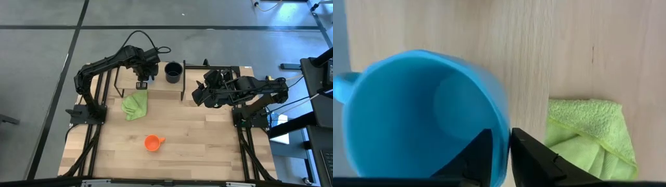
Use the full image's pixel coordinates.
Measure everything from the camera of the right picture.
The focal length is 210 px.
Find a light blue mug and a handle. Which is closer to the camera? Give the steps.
Light blue mug: pixel (417, 125), depth ~ 15.1 cm
Handle: pixel (339, 85), depth ~ 11.1 cm
Compare the depths: 11.1 < 15.1
Closer: handle
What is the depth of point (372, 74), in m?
0.103
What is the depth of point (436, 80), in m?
0.157
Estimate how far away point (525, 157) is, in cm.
7.8
